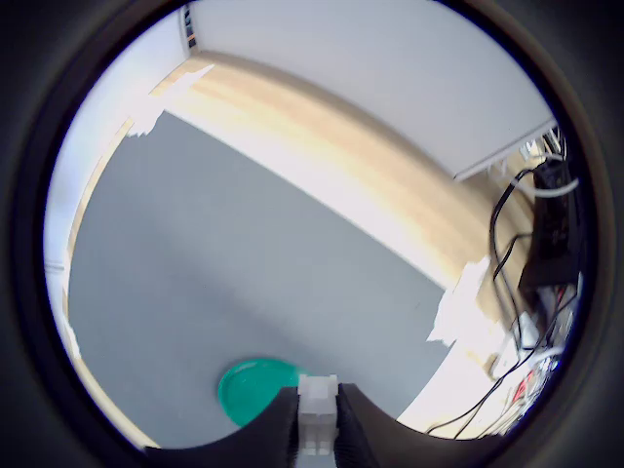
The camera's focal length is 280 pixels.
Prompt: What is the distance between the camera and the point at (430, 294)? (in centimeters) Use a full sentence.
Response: The distance from the camera to the point at (430, 294) comes out to 20.2 centimeters.

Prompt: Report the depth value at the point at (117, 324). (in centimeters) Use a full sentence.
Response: The depth of the point at (117, 324) is 17.0 centimeters.

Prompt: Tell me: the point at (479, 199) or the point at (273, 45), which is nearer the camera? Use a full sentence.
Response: In the comparison between the point at (479, 199) and the point at (273, 45), the closer to the camera is the point at (273, 45).

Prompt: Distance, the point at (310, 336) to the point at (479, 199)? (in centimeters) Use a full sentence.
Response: The segment joining the point at (310, 336) and the point at (479, 199) has a length of 20.1 centimeters.

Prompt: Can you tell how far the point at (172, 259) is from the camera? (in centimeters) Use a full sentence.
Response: The distance from the camera to the point at (172, 259) is 18.6 centimeters.

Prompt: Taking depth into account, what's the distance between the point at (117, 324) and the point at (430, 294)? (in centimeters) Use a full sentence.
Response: The distance from the point at (117, 324) to the point at (430, 294) is 28.6 centimeters.

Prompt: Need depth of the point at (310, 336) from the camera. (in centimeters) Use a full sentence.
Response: Along the camera's viewing axis, the point at (310, 336) is 18.9 centimeters out.

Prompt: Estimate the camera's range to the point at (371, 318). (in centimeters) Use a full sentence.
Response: Along the camera's viewing axis, the point at (371, 318) is 19.5 centimeters out.

